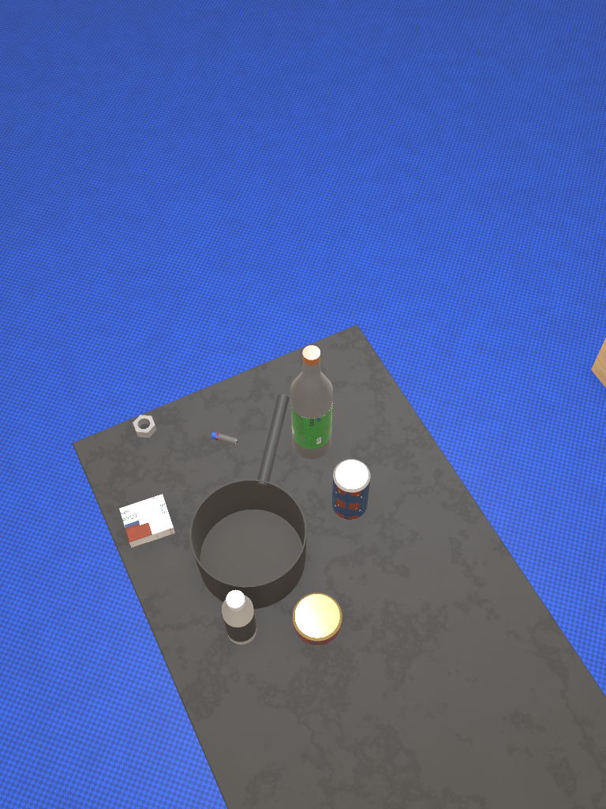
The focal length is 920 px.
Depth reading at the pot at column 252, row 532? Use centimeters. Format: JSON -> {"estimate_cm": 168}
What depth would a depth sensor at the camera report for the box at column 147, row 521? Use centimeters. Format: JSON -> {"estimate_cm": 167}
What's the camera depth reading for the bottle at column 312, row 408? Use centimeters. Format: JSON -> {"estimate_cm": 161}
